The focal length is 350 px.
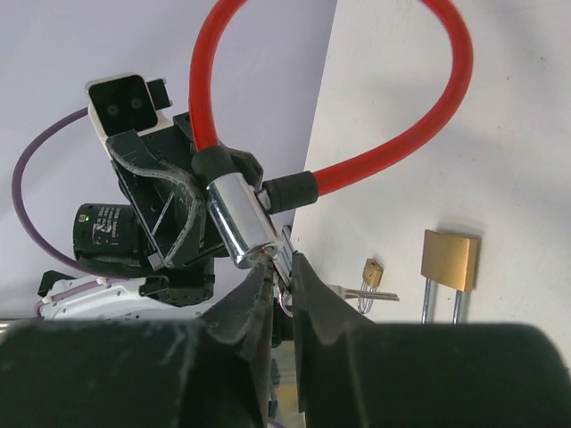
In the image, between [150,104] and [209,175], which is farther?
[150,104]

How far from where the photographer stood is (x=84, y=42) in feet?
2.08

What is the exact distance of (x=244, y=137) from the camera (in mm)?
780

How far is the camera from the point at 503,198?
0.27 meters

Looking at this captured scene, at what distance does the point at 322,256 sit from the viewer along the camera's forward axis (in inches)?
24.45

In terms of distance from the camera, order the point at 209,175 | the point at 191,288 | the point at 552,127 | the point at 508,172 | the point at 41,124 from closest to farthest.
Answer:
the point at 209,175 < the point at 552,127 < the point at 508,172 < the point at 191,288 < the point at 41,124

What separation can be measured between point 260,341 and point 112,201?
2.587 ft

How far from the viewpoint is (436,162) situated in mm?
343

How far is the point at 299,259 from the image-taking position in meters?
0.13

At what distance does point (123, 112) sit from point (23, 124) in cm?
55.8

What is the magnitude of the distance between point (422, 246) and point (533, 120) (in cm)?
15.3

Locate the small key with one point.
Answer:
(282, 253)

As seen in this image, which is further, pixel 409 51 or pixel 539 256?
pixel 409 51

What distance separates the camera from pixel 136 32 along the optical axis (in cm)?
64.7

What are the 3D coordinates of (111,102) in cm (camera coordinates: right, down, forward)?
(-13.0, -8.5, 25.6)

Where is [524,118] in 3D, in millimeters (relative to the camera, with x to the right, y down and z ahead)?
(175, -73, 254)

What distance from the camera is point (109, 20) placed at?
62.9 centimetres

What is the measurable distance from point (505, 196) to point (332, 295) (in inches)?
9.19
